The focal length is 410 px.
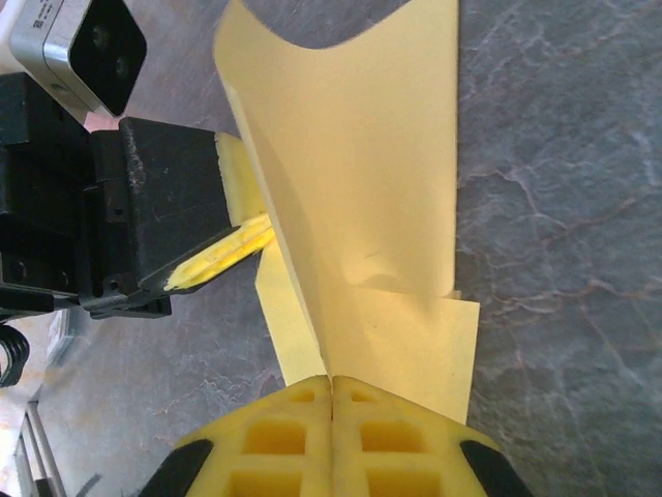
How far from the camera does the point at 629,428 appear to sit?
3.00 inches

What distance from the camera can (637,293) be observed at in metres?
0.079

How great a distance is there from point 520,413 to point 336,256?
0.210 feet

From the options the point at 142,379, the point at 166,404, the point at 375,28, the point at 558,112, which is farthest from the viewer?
the point at 142,379

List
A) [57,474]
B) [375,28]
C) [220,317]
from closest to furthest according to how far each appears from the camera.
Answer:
[375,28] < [220,317] < [57,474]

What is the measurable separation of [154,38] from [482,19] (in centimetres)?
42.7

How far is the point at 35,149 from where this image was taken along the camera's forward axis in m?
0.117

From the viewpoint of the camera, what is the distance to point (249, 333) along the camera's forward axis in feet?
0.590

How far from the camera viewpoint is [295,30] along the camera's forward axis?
8.04 inches

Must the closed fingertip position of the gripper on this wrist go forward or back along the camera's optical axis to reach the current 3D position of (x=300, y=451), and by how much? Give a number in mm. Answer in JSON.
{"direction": "back", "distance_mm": 22}

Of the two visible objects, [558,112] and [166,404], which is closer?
[558,112]

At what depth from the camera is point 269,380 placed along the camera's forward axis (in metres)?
0.163

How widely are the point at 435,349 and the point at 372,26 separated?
0.125 metres

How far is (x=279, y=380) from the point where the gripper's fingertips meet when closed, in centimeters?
7.0

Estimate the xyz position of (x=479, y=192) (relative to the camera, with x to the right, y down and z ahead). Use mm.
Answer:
(39, -14, 110)

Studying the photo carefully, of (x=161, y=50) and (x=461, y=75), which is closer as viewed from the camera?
(x=461, y=75)

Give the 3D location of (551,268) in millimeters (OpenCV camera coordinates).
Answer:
(50, 5, 92)

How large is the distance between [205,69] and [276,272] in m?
0.205

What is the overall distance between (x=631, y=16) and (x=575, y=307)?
0.066m

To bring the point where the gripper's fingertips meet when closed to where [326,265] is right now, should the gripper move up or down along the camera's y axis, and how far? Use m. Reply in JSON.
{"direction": "up", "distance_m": 0.029}

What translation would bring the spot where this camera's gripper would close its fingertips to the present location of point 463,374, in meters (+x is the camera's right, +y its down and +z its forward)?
(0.032, -0.003, 0.008)

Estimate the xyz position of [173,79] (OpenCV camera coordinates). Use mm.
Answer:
(-142, -145, 352)

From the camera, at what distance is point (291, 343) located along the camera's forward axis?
0.492 ft

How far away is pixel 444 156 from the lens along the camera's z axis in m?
0.117

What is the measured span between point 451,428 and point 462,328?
40 millimetres

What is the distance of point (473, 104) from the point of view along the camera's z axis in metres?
0.117

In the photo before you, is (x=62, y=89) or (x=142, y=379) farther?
(x=142, y=379)
